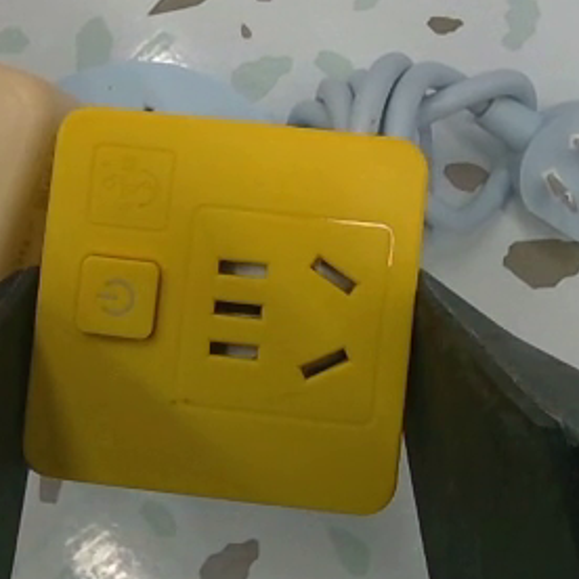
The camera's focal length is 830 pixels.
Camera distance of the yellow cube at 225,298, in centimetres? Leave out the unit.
12.8
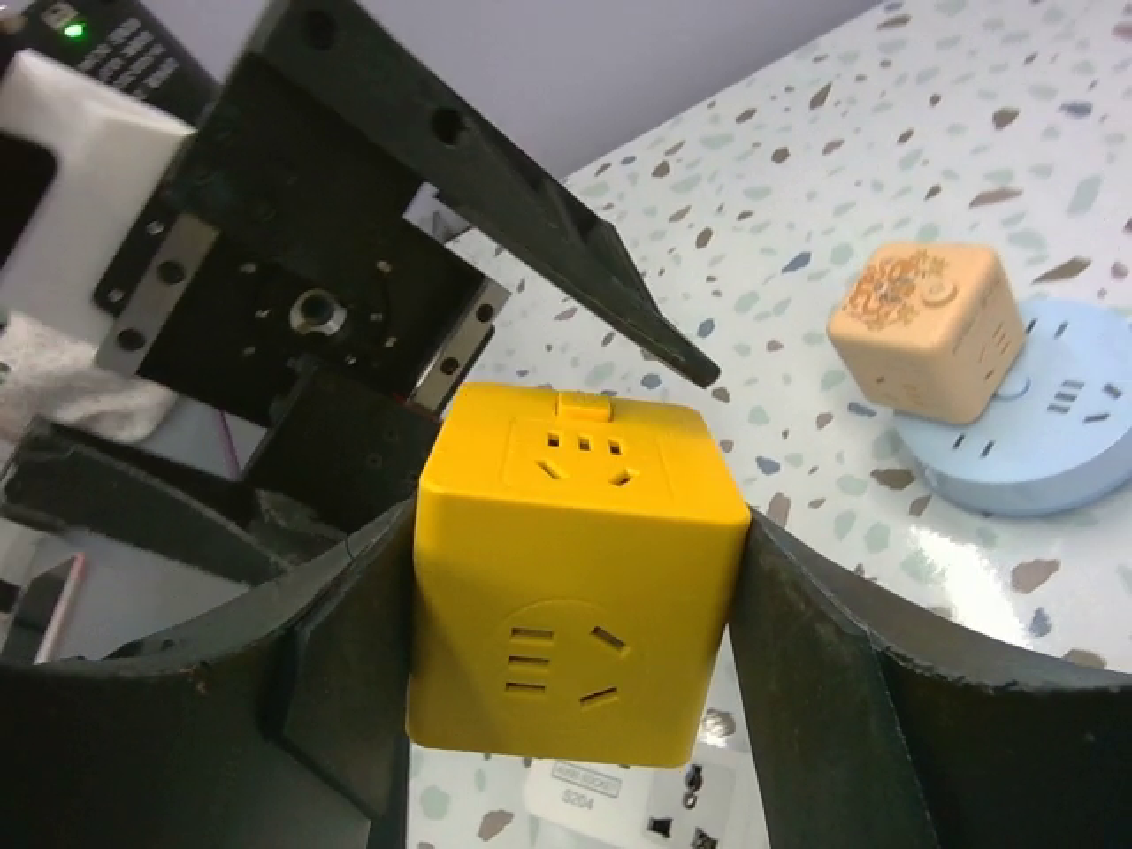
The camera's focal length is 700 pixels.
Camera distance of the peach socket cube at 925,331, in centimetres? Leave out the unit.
27.4
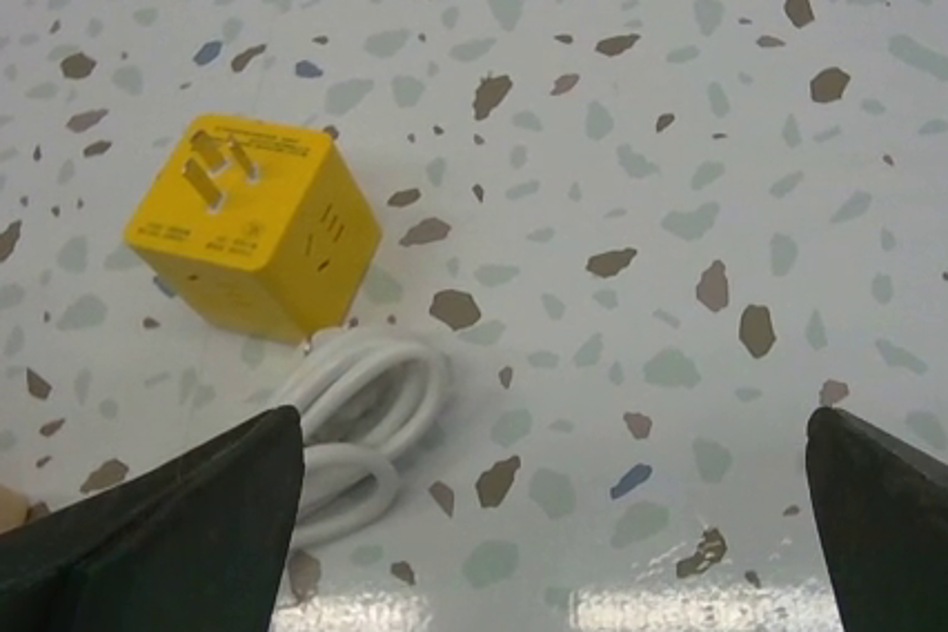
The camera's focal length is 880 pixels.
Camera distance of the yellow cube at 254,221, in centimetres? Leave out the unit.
29.3
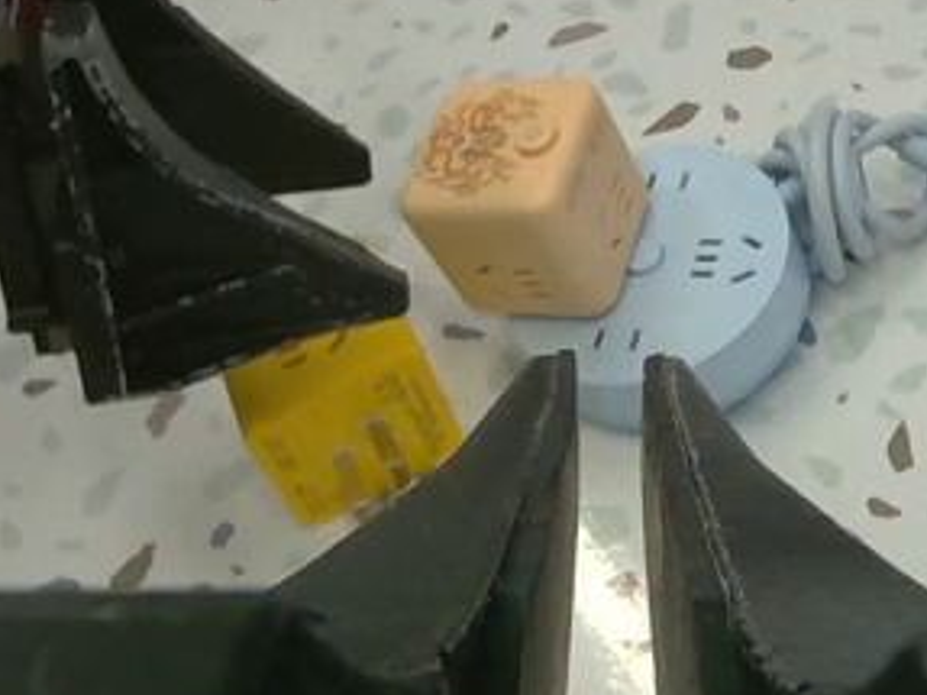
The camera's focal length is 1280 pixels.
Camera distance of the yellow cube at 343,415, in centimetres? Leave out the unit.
38.9
